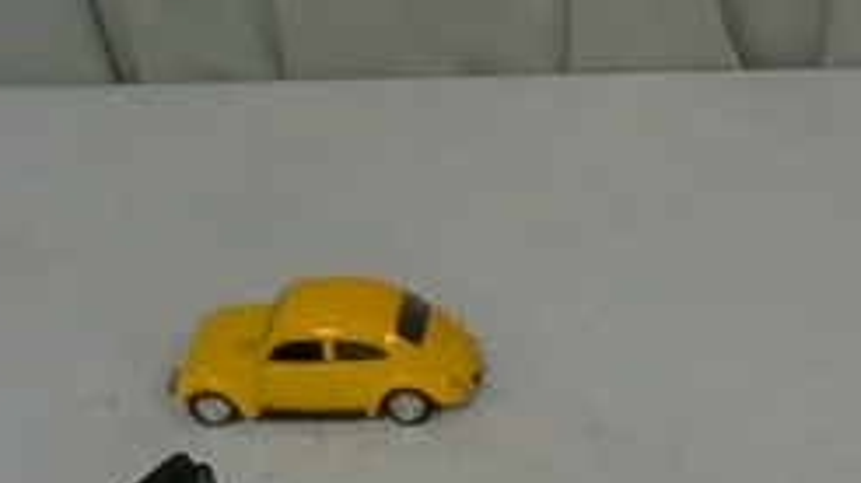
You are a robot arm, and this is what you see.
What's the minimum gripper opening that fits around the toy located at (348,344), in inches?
About 1.8 inches
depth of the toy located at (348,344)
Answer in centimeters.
About 46.1 centimeters
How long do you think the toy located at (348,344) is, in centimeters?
About 9.7 centimeters
